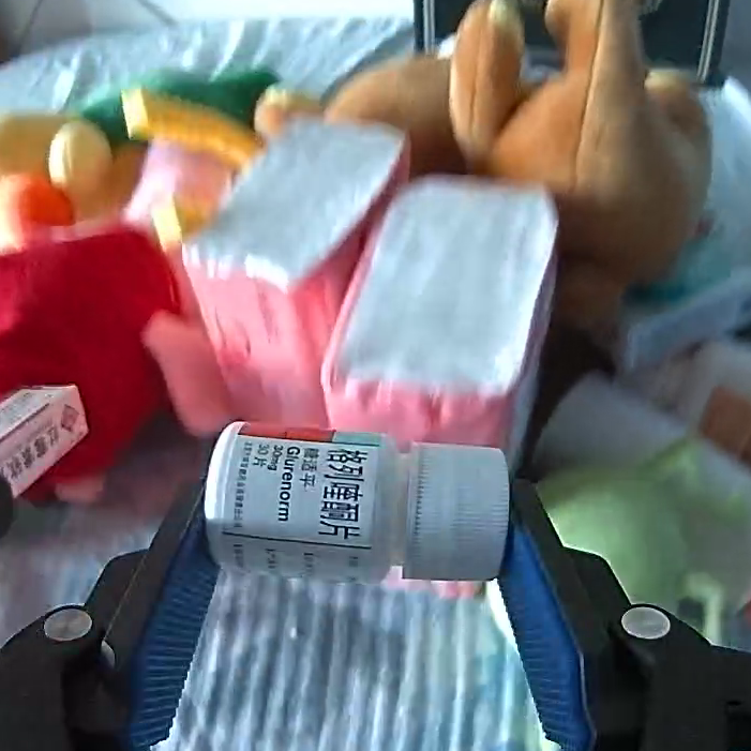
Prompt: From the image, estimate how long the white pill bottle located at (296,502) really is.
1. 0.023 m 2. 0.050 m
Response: 2

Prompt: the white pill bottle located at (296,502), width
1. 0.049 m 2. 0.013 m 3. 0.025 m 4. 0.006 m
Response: 3

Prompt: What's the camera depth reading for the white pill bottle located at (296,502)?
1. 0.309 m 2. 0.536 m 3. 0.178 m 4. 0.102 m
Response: 4

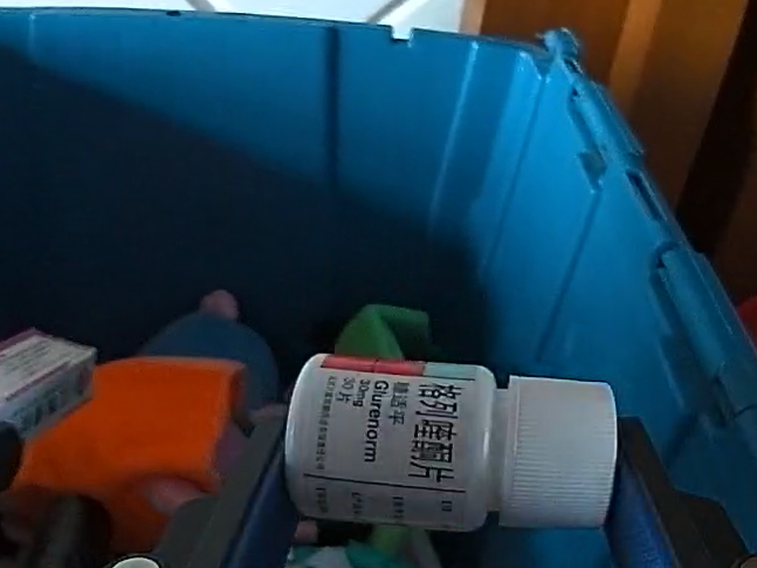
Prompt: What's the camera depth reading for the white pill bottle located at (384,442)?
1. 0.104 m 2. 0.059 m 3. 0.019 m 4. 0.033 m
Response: 1

